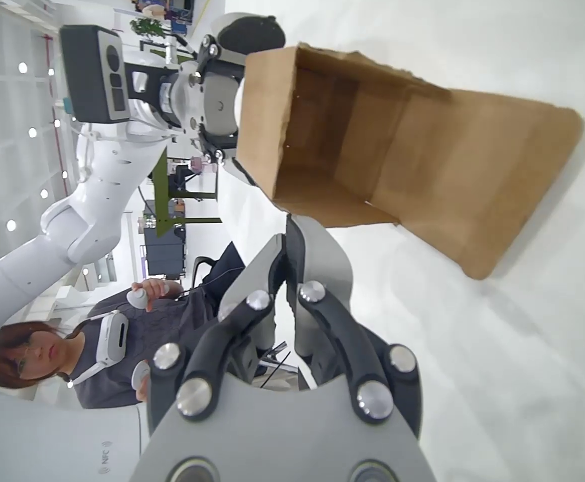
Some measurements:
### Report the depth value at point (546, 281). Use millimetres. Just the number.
93

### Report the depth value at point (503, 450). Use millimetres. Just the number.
111

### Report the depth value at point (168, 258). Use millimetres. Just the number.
4505

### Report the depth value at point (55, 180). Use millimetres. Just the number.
5194

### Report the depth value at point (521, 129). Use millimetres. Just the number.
94

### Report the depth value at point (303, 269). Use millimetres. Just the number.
90

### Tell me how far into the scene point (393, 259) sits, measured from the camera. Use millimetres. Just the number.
168

